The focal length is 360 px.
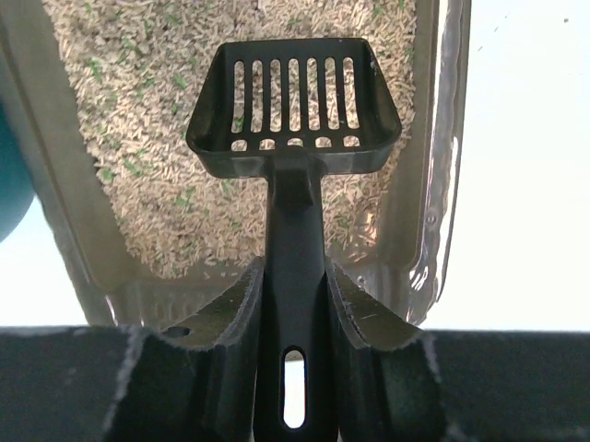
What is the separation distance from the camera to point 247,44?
199 mm

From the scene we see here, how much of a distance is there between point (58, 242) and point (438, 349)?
0.251 m

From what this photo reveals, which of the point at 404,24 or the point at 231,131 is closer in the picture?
the point at 231,131

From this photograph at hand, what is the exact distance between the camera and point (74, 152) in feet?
0.770

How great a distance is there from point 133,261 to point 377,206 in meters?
0.203

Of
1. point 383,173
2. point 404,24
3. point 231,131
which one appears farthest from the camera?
point 383,173

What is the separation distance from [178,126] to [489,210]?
0.253m

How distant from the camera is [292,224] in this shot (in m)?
0.137

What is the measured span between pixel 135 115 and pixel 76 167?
0.052 meters

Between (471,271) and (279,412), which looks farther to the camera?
(471,271)

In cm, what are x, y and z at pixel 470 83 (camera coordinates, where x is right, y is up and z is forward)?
(12.6, 10.3, 26.3)

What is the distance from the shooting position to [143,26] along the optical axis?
230mm

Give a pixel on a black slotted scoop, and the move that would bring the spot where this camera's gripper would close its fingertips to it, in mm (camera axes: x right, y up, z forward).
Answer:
[293, 110], offset (-2, 81, 56)

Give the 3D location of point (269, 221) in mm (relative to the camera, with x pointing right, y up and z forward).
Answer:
(-11, 1, 139)

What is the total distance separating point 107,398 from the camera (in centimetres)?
3.2

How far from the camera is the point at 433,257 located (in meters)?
0.224

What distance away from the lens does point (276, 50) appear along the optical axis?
0.198 metres

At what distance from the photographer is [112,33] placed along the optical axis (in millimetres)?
224
